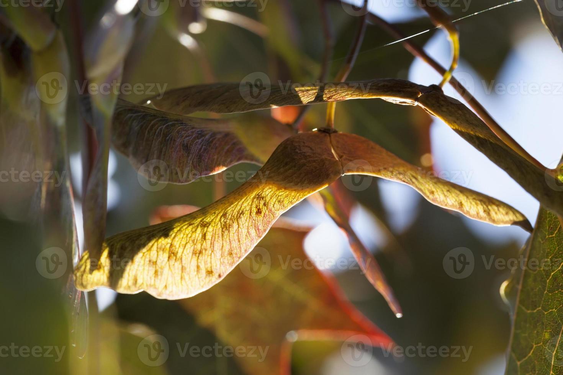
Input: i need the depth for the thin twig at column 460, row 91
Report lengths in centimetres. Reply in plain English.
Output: The thin twig at column 460, row 91 appears at a camera distance of 13.4cm.
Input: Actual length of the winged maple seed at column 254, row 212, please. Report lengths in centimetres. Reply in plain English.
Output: Judging from the image, the winged maple seed at column 254, row 212 is about 6.2cm long.
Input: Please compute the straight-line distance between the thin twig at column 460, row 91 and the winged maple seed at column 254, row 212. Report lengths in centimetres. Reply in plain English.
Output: The winged maple seed at column 254, row 212 lies at a distance from the thin twig at column 460, row 91 of about 4.6cm.
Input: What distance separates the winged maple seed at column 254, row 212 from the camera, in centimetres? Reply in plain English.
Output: From where the picture was taken, the winged maple seed at column 254, row 212 is about 11.0cm away.
